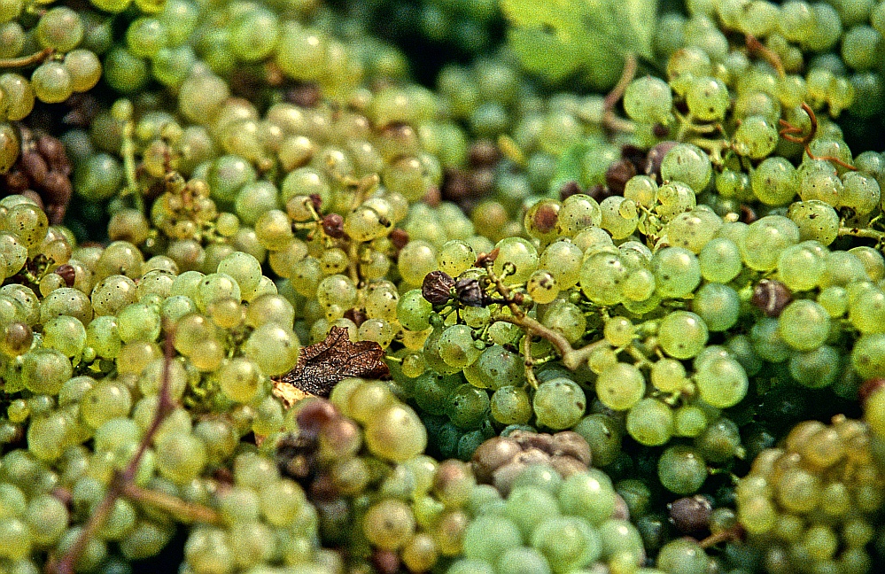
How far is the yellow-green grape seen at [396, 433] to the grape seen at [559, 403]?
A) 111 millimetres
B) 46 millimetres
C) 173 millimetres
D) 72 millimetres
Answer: B)
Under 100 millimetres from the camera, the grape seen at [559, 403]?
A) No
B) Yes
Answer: A)
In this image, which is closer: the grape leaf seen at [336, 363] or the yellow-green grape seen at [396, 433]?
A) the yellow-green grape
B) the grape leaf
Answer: A)
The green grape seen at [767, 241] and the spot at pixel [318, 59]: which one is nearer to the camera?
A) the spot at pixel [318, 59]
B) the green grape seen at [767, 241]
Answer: B)
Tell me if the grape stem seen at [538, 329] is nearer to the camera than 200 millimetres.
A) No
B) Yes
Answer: A)
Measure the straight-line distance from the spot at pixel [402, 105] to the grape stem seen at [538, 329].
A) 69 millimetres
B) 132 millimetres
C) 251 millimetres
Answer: B)
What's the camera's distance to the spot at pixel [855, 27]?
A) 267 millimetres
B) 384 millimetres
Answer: B)
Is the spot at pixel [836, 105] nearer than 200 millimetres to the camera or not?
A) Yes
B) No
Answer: B)
